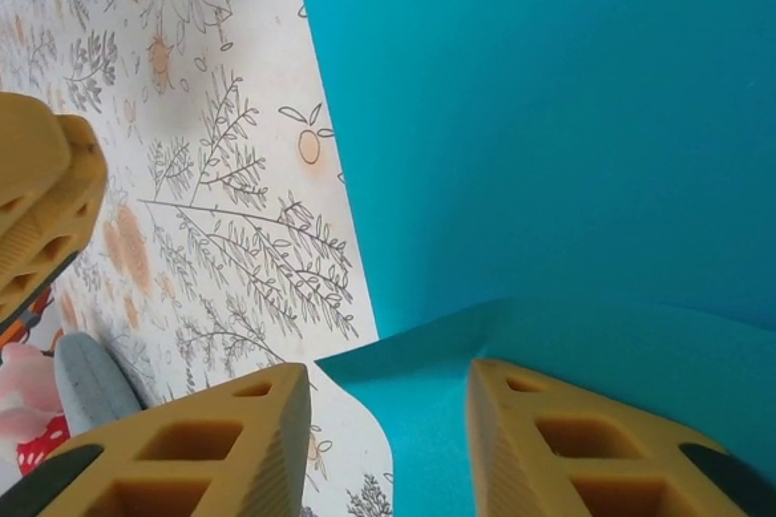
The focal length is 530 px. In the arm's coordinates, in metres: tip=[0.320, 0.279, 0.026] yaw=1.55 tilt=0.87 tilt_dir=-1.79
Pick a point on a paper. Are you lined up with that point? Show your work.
Paper: at (558, 79)
Where the gripper would land if lowered vertically: (397, 383)
Gap right in the picture ≈ 0.020 m
Gap up in the picture ≈ 0.054 m
Picture right, in the arm's axes = (cos(yaw), sin(yaw)) = (cos(1.55), sin(1.55)) = (0.021, 1.000)
Picture up, in the arm's axes = (-sin(yaw), cos(yaw)) = (-1.000, 0.021)
Move = gap right × picture right + gap up × picture up = 0.020 × (0.021, 1.000) + 0.054 × (-1.000, 0.021) = (-0.054, 0.021) m
New position = tip + move = (0.320, 0.279) + (-0.054, 0.021) = (0.266, 0.300) m
Distance to move = √((-0.054)² + 0.021²) = 0.058 m
Lined up (within 0.02 m)? 0.058 ≥ 0.02, so no
